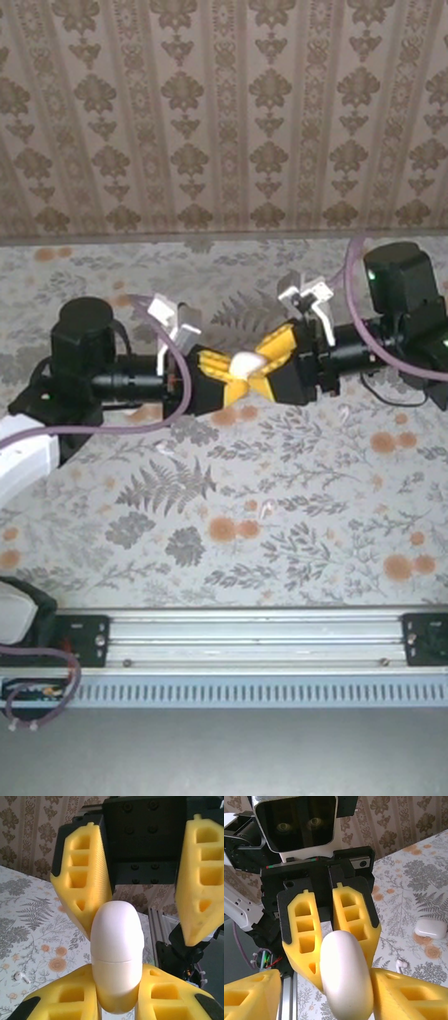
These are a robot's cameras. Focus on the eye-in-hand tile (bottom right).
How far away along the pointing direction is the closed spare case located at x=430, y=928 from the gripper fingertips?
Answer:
26.2 cm forward.
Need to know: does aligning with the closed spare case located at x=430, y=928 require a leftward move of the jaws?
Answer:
No
